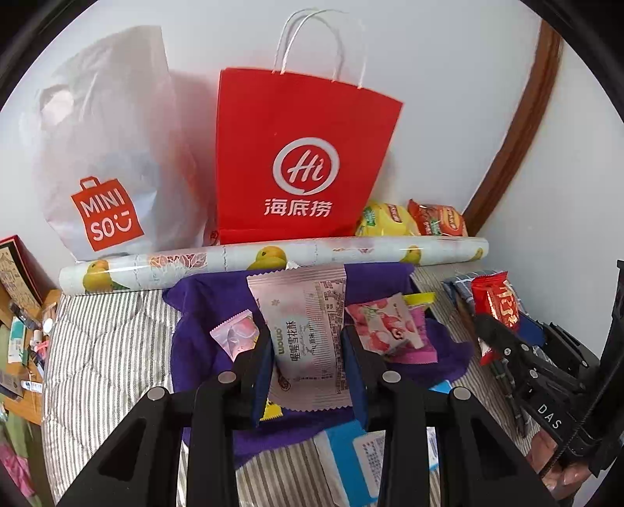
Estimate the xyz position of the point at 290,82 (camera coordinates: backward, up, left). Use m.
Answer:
(-0.196, 0.199, 0.018)

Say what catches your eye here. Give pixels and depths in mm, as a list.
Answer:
- pink packet [308,339]: 111 mm

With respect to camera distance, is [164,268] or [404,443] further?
[164,268]

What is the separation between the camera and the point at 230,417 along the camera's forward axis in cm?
6.2

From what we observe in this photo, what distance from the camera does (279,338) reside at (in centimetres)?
11.2

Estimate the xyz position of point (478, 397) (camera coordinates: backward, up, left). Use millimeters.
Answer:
(-262, -196, -265)

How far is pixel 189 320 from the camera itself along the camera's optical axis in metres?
0.233

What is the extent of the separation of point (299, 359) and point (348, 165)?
26.6 centimetres

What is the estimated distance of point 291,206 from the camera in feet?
1.076

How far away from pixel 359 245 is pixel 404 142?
0.828ft

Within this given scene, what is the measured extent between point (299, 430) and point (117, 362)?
0.231m

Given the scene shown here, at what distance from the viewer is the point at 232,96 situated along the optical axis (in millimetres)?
191

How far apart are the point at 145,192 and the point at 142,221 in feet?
0.133

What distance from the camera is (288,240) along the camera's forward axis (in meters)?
0.323

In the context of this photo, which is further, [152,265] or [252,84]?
[152,265]

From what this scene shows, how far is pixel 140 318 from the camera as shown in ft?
0.850

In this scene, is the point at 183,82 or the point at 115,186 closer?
the point at 115,186

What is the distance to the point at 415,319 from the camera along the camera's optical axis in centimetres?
26.0
